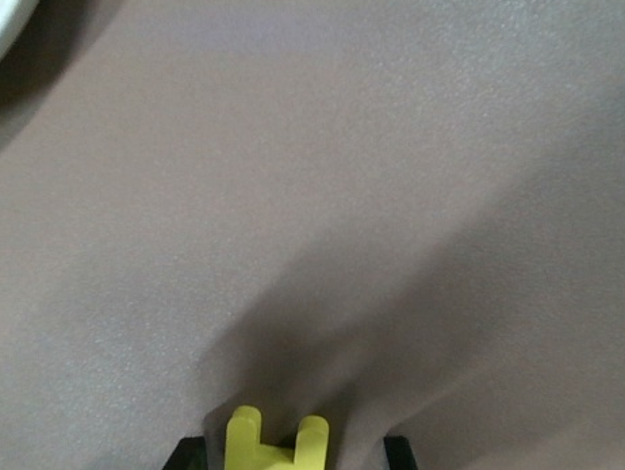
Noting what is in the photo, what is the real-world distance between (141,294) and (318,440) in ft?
0.22

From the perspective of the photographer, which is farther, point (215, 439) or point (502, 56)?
point (215, 439)

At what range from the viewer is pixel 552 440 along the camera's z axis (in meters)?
0.14

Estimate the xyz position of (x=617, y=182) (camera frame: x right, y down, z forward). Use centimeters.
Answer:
(7.9, -1.4, 13.4)

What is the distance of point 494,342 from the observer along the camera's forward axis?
0.468 ft

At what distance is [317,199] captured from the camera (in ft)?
0.48

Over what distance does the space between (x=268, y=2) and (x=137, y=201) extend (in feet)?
0.21

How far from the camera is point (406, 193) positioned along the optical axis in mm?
142

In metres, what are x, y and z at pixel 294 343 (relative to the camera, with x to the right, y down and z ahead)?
(-0.005, 0.032, 0.151)

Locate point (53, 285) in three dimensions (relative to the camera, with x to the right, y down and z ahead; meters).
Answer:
(-0.078, 0.015, 0.159)

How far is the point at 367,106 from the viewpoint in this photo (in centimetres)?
14.1

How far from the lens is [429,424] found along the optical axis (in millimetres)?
148

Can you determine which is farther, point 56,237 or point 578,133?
point 56,237

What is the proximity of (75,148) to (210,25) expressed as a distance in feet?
0.17

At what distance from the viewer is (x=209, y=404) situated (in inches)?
6.17

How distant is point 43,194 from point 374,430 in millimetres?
119

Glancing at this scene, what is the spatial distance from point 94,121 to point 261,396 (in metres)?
0.09

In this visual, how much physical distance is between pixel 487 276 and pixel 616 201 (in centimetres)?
3.8

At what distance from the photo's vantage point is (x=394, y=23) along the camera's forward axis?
13.7 centimetres

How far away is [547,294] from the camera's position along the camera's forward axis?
139 millimetres
